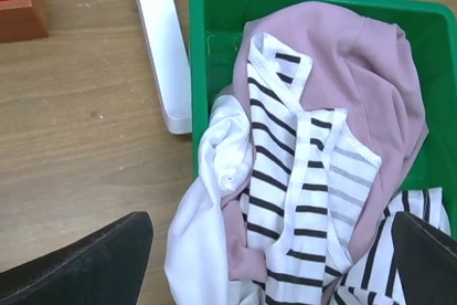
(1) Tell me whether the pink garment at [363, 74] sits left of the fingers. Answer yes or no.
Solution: No.
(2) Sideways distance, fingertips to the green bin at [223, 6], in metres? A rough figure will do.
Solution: Left by 0.05 m.
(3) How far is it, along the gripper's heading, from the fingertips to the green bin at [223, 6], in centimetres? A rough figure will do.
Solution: 26 cm.
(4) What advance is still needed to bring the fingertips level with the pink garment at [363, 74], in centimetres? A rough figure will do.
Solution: 22 cm.
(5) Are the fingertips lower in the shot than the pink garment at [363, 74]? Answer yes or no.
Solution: Yes.
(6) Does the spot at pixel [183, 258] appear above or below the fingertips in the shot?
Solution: Below.
